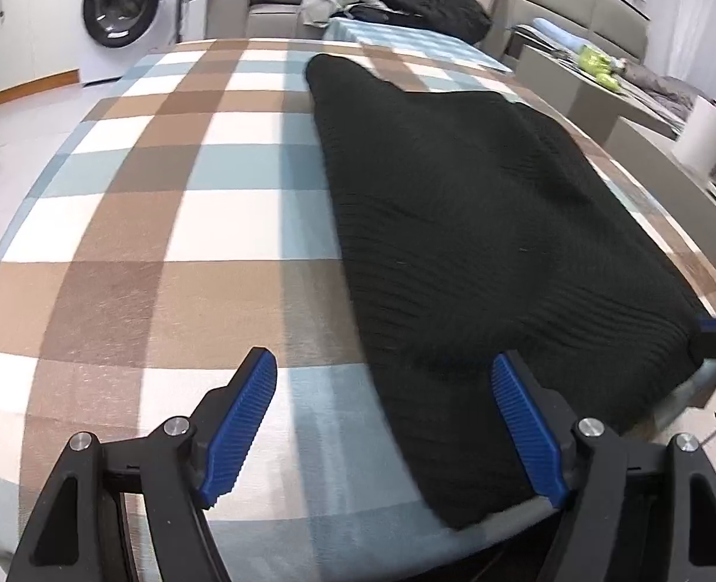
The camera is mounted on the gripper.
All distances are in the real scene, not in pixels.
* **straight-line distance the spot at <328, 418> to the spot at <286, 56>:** 54.1 cm.
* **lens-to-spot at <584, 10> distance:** 205.9 cm.
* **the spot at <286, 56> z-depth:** 47.5 cm.
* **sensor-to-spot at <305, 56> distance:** 48.7 cm.
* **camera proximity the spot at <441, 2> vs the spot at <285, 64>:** The spot at <285, 64>.
